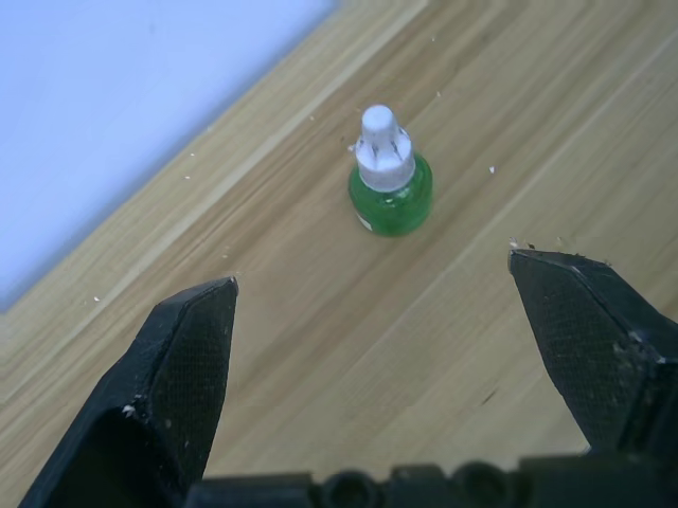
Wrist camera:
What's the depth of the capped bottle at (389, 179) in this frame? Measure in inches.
7.6 in
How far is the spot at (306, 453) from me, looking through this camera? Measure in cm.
21.1 cm
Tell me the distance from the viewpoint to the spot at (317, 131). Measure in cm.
28.4 cm
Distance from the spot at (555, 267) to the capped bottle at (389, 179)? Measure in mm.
117 mm
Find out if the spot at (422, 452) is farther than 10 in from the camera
Nope
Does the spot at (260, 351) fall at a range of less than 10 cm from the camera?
Nope
